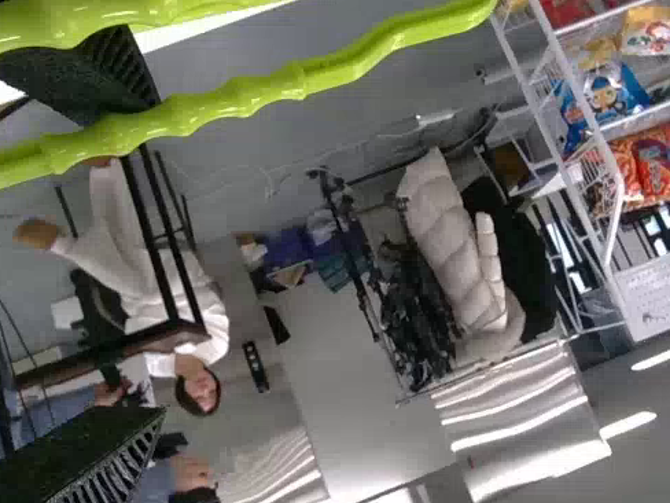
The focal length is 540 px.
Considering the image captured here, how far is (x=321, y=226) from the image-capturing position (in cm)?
422.5

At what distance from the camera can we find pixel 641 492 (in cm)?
340.8

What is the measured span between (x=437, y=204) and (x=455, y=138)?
66.3 centimetres

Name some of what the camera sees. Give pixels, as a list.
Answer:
- handles (195, 109)

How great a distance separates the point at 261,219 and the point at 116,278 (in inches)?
66.53

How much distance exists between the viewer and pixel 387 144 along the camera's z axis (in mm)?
3415

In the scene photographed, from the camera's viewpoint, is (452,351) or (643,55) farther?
(452,351)

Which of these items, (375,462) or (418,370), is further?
(375,462)

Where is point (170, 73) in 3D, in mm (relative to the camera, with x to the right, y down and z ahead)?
(-635, -690, 2136)

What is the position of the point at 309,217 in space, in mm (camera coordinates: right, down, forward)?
(-194, -259, 4220)

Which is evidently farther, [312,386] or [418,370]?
[312,386]

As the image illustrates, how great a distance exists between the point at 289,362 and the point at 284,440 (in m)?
1.26

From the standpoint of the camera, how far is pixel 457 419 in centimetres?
360.1

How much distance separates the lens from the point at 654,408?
5088 millimetres

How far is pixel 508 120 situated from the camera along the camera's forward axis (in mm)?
3611

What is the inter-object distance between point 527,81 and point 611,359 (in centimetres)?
782.8

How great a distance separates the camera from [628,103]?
1.48 m

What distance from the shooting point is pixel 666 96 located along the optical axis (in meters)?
1.77
